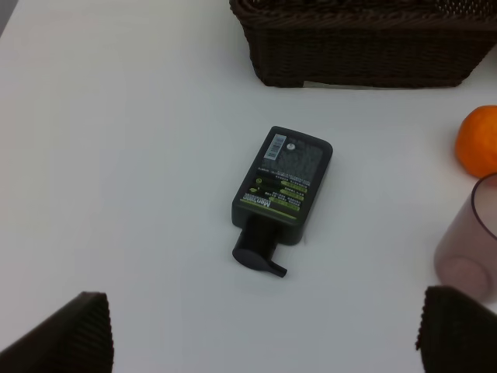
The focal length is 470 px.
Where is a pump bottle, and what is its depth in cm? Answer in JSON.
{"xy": [283, 186], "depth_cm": 41.5}
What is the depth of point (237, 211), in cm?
40.7
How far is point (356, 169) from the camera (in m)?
0.470
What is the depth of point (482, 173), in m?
0.452
